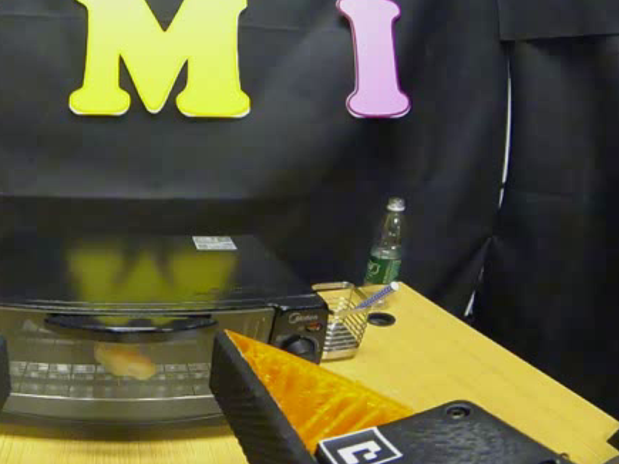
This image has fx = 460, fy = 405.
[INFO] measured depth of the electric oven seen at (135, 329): 34 centimeters
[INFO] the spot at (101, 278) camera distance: 40 centimeters
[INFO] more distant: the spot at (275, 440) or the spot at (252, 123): The spot at (252, 123)
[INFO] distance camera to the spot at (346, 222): 100 centimeters
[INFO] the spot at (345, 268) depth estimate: 104 centimeters
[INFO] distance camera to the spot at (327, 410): 11 centimeters
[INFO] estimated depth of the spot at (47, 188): 72 centimeters
